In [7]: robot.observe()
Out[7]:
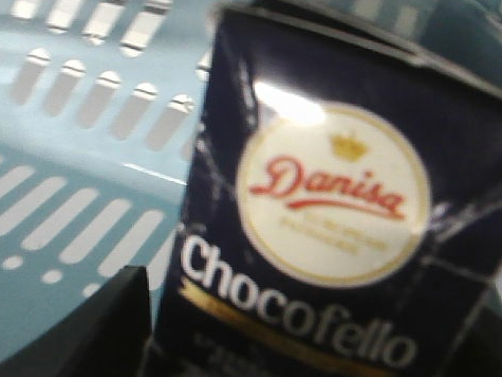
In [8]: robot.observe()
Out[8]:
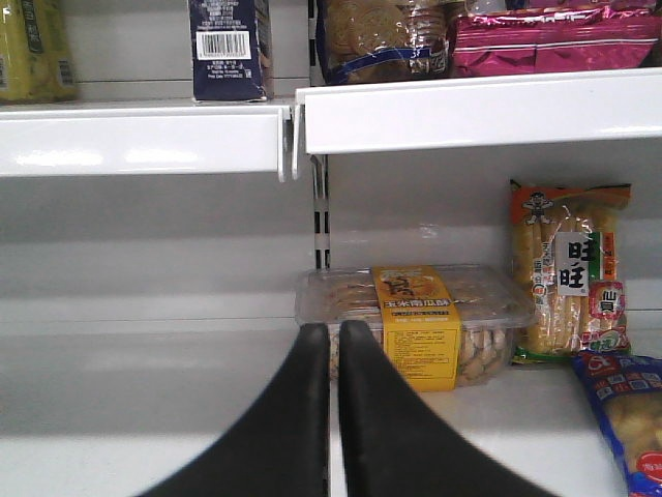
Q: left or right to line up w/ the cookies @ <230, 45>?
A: left
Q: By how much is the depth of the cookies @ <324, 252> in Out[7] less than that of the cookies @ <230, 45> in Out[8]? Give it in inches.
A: 9.0
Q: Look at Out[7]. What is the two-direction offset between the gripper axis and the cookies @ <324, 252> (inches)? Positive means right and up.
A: (0.3, 1.3)
